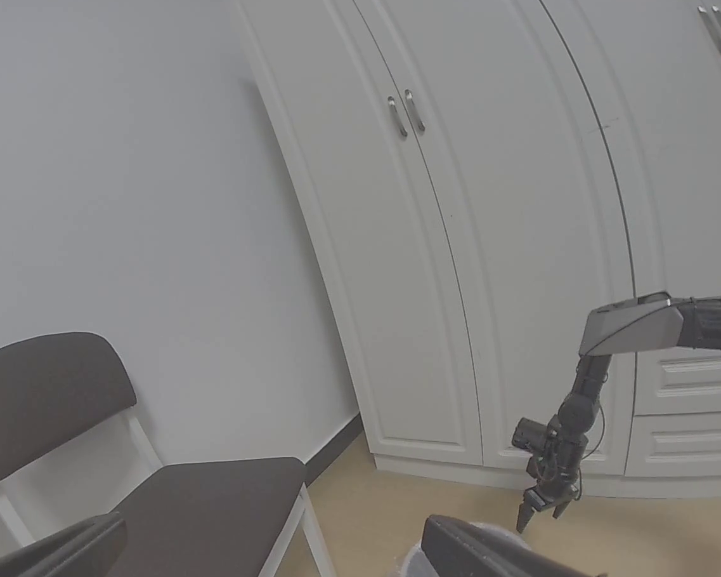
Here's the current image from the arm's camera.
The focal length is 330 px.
<question>What's the straight distance from the surface at 418,405 over to the surface at 53,212 (meters)? Round it. Number only.</question>
<answer>1.12</answer>
<question>What's the depth to the surface at 408,352 (meters)? Round it. Number only.</question>
<answer>0.95</answer>
<question>I want to know how far the surface at 292,470 is from the camera. Report lengths in meters. Round it. Number only.</question>
<answer>0.49</answer>
<question>If I'm looking through this camera, how far away is the surface at 47,310 (meters)? Round it. Number only.</question>
<answer>0.51</answer>
<question>how about the surface at 501,377, is it farther than 1 m from the camera</question>
<answer>No</answer>
<question>What distance separates the surface at 418,405 from the camera (meters)? Round it. Number only.</question>
<answer>0.97</answer>
<question>Estimate the distance between the camera and the surface at 468,534. Report lengths in meters. Round it. Number only.</question>
<answer>0.07</answer>
<question>Along the viewing direction, how far away is the surface at 53,212 (meters)? Round it. Number only.</question>
<answer>0.56</answer>
